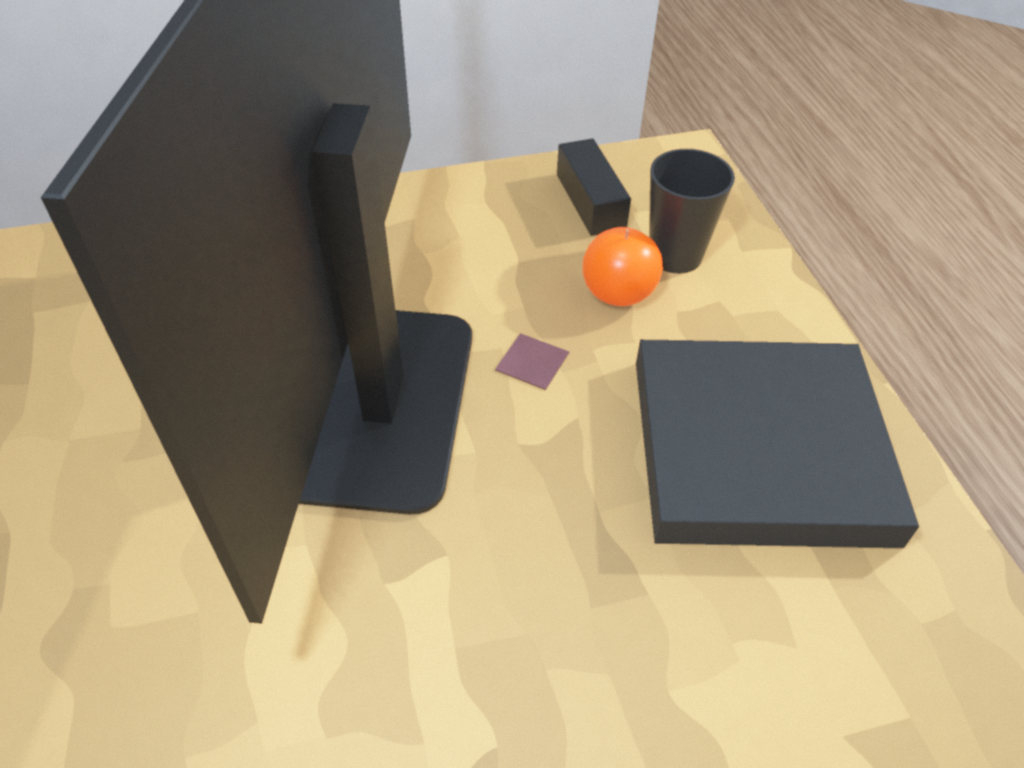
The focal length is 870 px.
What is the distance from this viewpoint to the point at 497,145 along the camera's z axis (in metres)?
1.26

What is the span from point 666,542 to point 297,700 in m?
0.29

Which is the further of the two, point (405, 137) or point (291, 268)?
point (405, 137)

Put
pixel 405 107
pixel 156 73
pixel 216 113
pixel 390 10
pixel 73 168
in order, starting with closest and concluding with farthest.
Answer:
1. pixel 73 168
2. pixel 156 73
3. pixel 216 113
4. pixel 390 10
5. pixel 405 107

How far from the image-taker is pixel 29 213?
3.781ft

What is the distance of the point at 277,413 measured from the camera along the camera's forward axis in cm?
51.8

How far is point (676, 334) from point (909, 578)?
29.4cm

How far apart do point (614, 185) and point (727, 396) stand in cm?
28.7

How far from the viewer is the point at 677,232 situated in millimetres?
836

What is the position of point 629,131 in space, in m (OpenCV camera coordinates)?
(0.176, -0.377, 1.300)

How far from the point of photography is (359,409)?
0.75 meters

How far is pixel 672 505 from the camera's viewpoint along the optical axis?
2.176 feet

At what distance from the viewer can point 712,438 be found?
705mm

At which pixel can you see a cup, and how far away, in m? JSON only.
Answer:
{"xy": [686, 216], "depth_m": 0.816}

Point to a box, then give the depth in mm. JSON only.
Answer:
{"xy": [768, 446], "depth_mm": 701}

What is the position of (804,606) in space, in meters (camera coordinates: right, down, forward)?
(0.218, 0.166, 0.648)

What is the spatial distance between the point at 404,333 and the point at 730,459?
31.7 centimetres

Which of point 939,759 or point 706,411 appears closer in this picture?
point 939,759

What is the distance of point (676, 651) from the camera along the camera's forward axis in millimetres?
624
